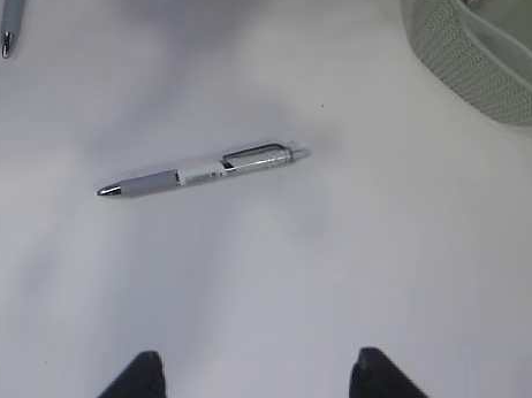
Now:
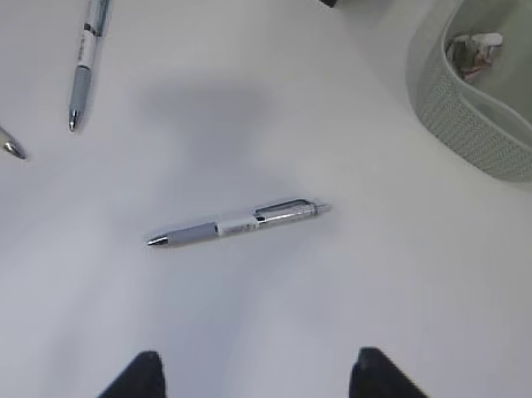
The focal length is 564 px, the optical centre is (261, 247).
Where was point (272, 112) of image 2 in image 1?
[243, 37]
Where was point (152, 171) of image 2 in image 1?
[102, 107]
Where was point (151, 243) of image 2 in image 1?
[102, 193]
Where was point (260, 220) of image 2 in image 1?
[228, 167]
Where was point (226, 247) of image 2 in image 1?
[189, 197]
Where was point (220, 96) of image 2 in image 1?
[182, 16]
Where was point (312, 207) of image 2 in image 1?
[287, 153]
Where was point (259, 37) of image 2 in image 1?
out of view
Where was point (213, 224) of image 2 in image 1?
[174, 172]
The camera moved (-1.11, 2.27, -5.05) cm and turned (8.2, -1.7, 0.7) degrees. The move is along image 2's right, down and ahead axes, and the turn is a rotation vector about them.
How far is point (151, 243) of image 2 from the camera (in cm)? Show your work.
In image 1: (102, 193)
Lens distortion: small
Corrected for the turn = (102, 193) rotated by (-8.2, 1.7, -0.7) degrees = (120, 276)
Parallax in y = 276 - 243 = 33 px
Pixels from centre = 276 - 247 = 29 px
Depth = (focal length * move down - pixels from centre * move ahead) / parallax = (564 * 2.27 - 29 * (-5.05)) / 33 = (1280.28 - (-146.45)) / 33 = 1426.73 / 33 = 43.2 cm
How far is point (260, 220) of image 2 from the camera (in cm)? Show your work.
In image 1: (228, 167)
Lens distortion: small
Corrected for the turn = (228, 167) rotated by (-8.2, 1.7, -0.7) degrees = (245, 249)
Parallax in y = 249 - 220 = 29 px
Pixels from centre = 249 - 247 = 2 px
Depth = (focal length * move down - pixels from centre * move ahead) / parallax = (564 * 2.27 - 2 * (-5.05)) / 29 = (1280.28 - (-10.1)) / 29 = 1290.38 / 29 = 44.5 cm
